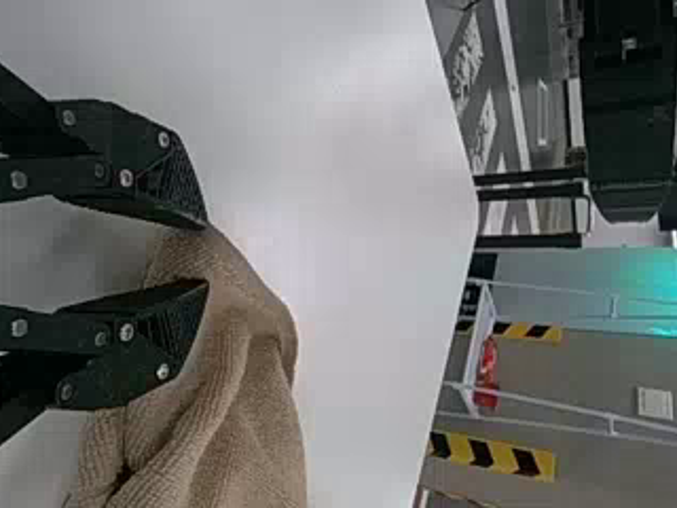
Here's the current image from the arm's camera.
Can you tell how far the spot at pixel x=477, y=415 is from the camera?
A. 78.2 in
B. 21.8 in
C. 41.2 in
A.
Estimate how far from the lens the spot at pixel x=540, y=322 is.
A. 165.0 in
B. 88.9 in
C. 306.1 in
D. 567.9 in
B.
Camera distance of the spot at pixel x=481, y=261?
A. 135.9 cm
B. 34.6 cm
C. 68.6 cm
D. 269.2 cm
D.
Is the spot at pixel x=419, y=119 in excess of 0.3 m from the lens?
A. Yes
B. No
A.
